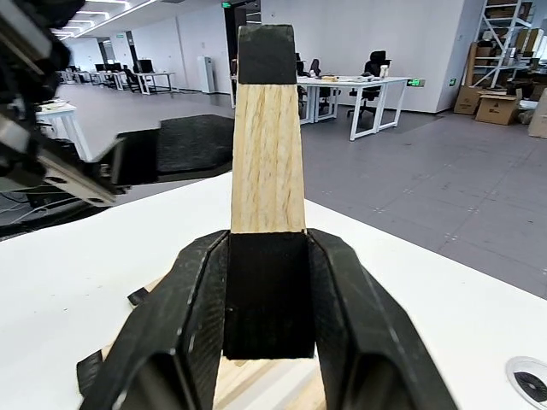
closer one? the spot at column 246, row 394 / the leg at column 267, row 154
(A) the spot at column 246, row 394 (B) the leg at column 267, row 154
(B)
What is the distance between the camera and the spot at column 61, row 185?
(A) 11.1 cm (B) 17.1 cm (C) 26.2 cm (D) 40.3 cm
(A)
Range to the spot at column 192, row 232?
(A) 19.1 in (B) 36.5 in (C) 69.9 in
(A)
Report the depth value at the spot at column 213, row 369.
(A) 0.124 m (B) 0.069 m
(B)
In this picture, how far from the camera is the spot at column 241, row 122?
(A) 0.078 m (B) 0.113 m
(B)
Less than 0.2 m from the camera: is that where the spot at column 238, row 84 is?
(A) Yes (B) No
(A)
